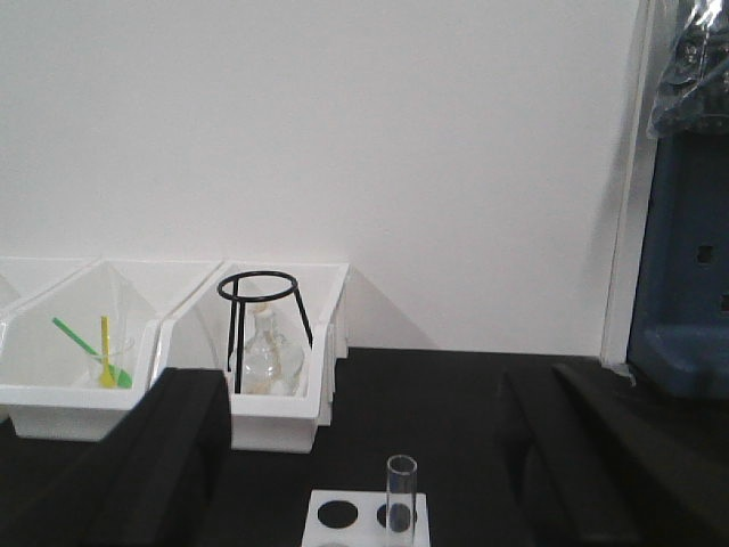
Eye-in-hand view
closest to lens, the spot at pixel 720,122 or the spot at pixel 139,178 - the spot at pixel 720,122
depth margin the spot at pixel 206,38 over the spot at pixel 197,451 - 0.533 meters
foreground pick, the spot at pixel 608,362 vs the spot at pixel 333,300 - the spot at pixel 333,300
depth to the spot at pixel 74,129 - 0.668 meters
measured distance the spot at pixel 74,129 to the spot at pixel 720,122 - 0.680 meters
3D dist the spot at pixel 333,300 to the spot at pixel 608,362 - 0.347 meters
